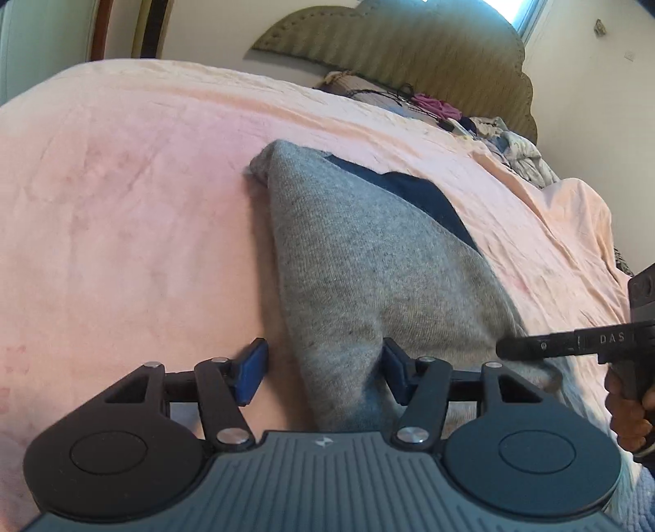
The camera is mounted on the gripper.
how far away is pixel (188, 351) from the camera in this shot
(in centimetres)
Answer:
about 14.0 centimeters
Between pixel (466, 38) and pixel (570, 245), which is nearer the lens?
Answer:
pixel (570, 245)
Point to the bedsheet, then give the depth in centimetres. Answer "NOT_FOUND" if you can't see it.
Answer:
(122, 204), 18.9 centimeters
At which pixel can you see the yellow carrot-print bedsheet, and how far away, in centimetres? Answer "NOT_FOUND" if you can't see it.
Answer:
NOT_FOUND
